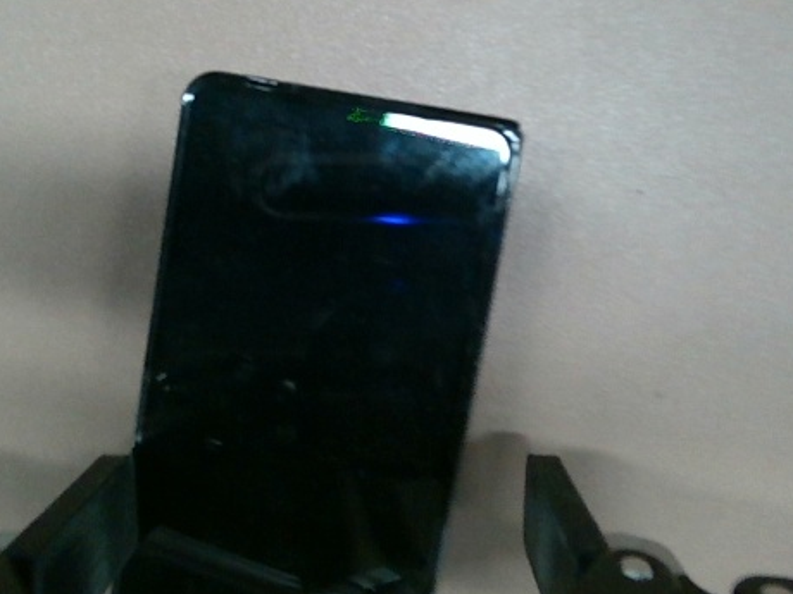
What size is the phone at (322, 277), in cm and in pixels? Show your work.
Physical span ≈ 10.5 cm
Edges: (265, 576), (357, 96)
Apparent span = √((357 - 265)² + (576 - 96)²) = 489 px
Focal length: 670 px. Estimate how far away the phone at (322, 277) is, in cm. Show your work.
Depth = focal length × physical span / apparent span = 670 × 10.5 / 489 = 14.4 cm
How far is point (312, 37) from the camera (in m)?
0.149
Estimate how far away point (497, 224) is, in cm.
13.3
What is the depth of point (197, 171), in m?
0.136
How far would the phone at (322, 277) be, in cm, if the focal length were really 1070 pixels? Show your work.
Depth = focal length × physical span / apparent span = 1070 × 10.5 / 489 = 23.0 cm
